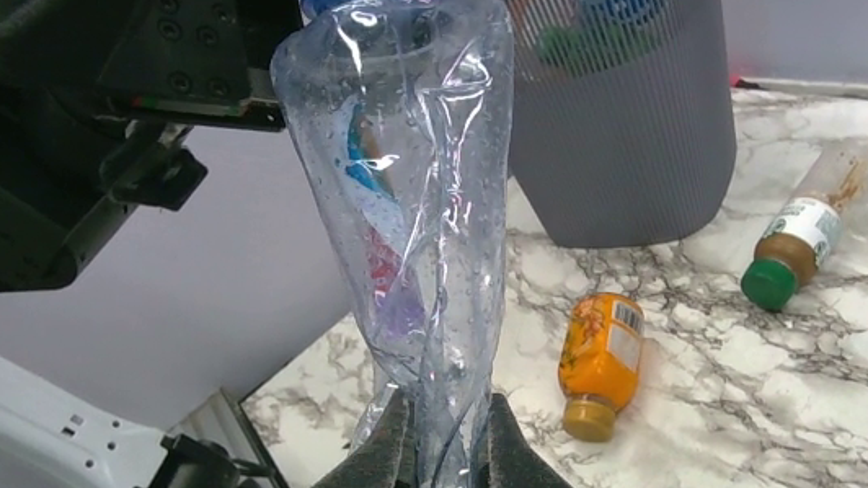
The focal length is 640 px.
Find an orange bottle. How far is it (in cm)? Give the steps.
Location: (599, 366)
Edges: (592, 441), (606, 295)
Apparent size = √((606 − 592)² + (441 − 295)²) = 147 px
Real size ≈ 12.0 cm
Depth = focal length × real size ÷ apparent size = 640 × 12.0 ÷ 147 = 52.2 cm
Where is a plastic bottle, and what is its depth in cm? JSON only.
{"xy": [395, 80], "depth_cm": 11.8}
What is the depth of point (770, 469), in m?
0.44
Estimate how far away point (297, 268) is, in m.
0.81
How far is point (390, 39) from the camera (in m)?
0.12
